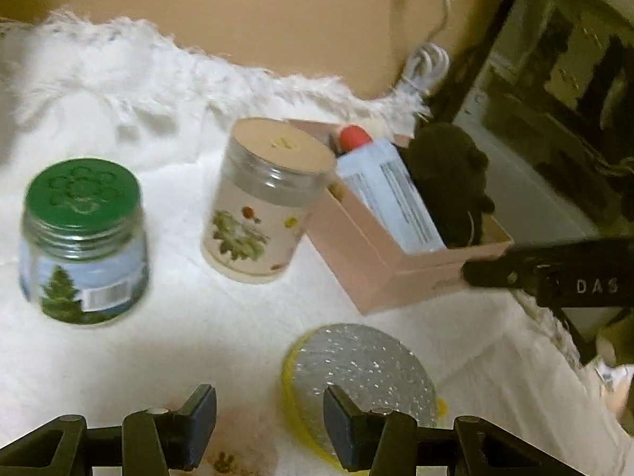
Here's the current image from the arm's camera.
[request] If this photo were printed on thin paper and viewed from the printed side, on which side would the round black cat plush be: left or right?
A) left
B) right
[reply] B
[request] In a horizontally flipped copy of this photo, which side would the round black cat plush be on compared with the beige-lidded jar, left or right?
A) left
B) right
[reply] A
